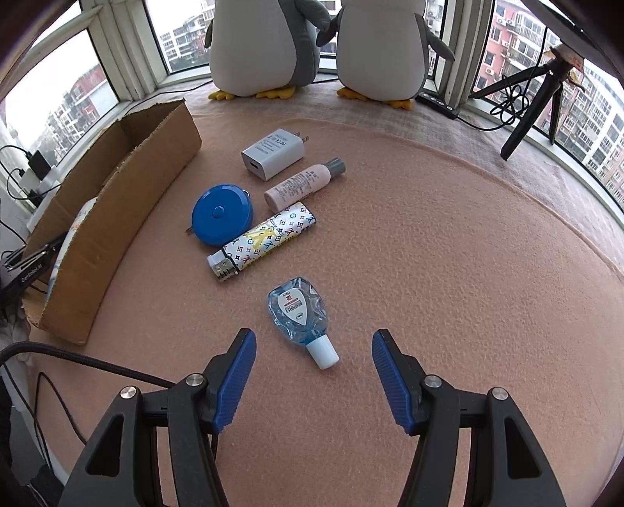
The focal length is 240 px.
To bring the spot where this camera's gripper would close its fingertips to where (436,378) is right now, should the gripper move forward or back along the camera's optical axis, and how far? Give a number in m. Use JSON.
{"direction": "back", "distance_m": 0.056}

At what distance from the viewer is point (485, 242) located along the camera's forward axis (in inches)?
6.53

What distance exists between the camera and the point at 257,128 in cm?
24.1

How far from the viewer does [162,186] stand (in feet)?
0.65

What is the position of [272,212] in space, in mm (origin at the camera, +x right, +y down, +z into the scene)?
(-33, -47, 186)

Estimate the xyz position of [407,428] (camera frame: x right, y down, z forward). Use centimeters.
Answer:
(3.0, 5.0, 6.1)

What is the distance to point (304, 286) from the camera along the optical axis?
141 millimetres

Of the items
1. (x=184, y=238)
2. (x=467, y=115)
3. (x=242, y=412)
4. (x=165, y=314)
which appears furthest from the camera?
(x=467, y=115)

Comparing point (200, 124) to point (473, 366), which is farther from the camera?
point (200, 124)

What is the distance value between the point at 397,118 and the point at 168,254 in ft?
0.97

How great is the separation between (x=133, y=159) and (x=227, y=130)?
0.13 meters

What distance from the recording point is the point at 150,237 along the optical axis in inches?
7.27

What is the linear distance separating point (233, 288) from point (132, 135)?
307 millimetres

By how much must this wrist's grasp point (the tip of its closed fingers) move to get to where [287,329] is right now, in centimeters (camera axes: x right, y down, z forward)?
(-1.6, -0.3, 0.5)

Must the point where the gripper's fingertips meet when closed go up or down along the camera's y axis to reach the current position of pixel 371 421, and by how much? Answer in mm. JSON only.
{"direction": "down", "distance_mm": 53}

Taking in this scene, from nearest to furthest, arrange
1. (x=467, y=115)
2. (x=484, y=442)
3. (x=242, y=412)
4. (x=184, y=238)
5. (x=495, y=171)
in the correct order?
(x=484, y=442) < (x=242, y=412) < (x=184, y=238) < (x=495, y=171) < (x=467, y=115)

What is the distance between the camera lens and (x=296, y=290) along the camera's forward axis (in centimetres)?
13.9

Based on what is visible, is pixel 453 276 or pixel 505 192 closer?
pixel 453 276

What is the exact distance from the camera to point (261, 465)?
11.1 cm

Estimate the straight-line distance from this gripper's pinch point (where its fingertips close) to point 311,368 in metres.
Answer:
0.02

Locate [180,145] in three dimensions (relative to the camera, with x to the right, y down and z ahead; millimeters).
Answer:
(-137, -130, 196)

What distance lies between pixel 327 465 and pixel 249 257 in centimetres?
14.5

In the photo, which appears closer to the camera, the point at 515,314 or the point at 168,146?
the point at 515,314

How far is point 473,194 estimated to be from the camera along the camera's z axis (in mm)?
188

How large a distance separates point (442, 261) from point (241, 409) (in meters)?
0.17

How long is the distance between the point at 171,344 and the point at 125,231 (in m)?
0.12

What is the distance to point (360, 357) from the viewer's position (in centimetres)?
13.8
